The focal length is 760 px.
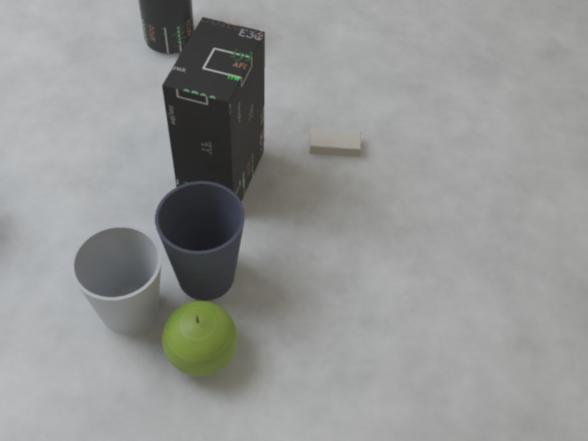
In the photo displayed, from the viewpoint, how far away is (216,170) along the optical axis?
0.747 metres

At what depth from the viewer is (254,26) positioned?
98.6 cm

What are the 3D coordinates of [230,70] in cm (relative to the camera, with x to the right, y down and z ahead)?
(-5.8, -13.6, 68.6)

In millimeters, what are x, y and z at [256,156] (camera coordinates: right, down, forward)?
(-41, -70, 828)

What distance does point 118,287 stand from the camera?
0.744 m

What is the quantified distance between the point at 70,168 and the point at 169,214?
194 mm

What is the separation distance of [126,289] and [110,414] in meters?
0.127

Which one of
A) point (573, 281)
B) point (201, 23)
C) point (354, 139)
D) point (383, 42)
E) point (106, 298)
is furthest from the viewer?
point (383, 42)

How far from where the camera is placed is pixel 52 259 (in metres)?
0.766

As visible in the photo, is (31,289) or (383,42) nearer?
(31,289)

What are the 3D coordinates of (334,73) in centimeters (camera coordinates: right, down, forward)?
(5.1, -18.3, 94.0)

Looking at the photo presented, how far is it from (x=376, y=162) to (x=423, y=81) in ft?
0.488

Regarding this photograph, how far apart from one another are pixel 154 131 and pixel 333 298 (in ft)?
0.966

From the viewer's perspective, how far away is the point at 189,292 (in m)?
0.735

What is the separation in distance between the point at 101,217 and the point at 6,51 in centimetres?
29.3

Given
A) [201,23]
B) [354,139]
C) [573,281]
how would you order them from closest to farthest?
1. [201,23]
2. [573,281]
3. [354,139]

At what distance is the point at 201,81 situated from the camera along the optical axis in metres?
0.676

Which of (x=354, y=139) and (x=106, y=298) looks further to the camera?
(x=354, y=139)

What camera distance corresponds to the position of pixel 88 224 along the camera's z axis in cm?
79.3

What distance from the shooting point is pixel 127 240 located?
70.0cm

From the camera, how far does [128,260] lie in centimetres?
72.0

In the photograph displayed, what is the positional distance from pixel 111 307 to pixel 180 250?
78 mm
